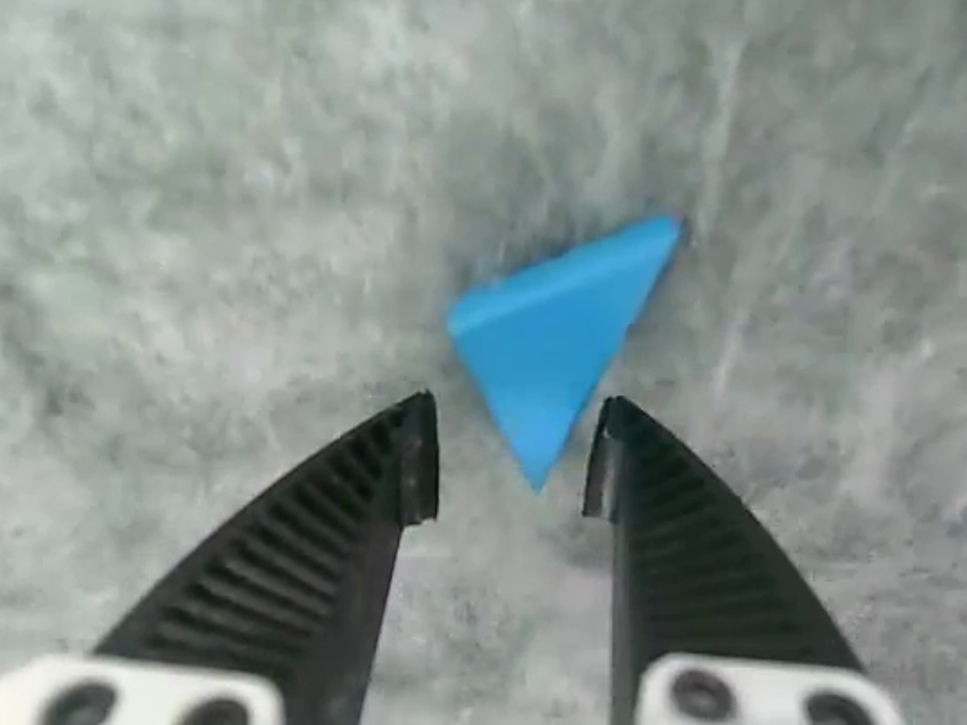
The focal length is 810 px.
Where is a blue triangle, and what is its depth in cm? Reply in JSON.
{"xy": [559, 335], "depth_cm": 11.8}
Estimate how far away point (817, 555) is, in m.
0.14
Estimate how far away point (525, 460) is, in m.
0.13
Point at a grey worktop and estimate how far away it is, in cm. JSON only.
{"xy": [181, 81], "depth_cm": 11.2}
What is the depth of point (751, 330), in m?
0.12
